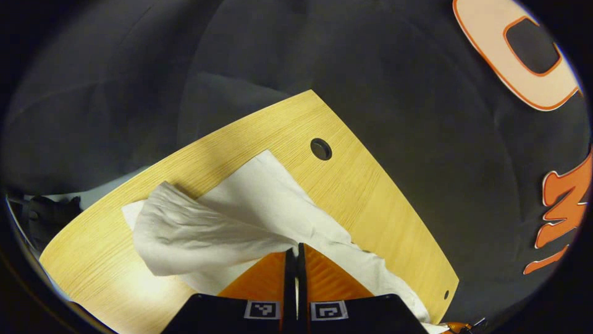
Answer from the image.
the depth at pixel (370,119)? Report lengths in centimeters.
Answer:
about 43.8 centimeters
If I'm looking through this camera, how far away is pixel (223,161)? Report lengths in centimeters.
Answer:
about 30.2 centimeters
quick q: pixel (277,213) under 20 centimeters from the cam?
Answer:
no
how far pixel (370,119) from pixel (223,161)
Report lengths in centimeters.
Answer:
about 34.6 centimeters
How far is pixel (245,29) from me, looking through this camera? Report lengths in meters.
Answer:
about 0.340 meters
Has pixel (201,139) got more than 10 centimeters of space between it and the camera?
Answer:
yes
